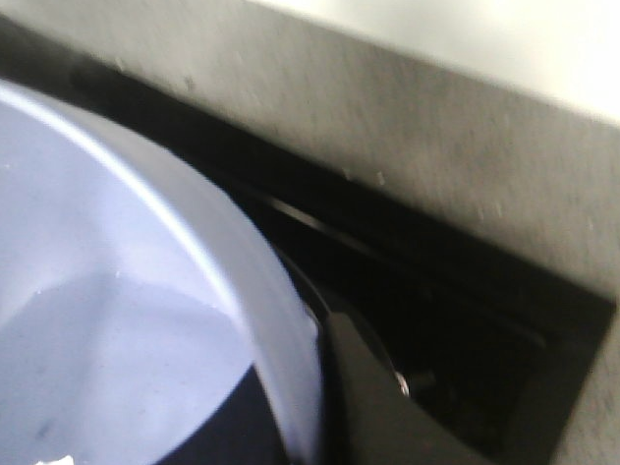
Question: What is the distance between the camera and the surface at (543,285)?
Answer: 28.8 centimetres

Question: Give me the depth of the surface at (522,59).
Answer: 30.4 centimetres

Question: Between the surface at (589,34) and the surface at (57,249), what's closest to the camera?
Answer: the surface at (57,249)

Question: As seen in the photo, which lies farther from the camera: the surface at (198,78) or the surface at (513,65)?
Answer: the surface at (198,78)

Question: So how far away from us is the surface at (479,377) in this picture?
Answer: 28.0 centimetres

